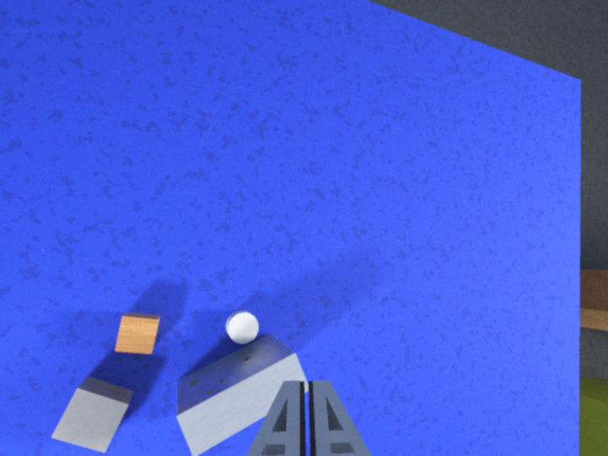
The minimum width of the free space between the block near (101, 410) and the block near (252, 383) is 1.6 inches.
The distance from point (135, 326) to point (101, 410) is 2.9 inches.
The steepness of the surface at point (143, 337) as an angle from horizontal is 0°.
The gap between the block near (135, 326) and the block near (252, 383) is 1.6 inches.
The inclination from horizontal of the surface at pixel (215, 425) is 0°.
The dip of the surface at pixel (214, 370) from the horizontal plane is 90°.
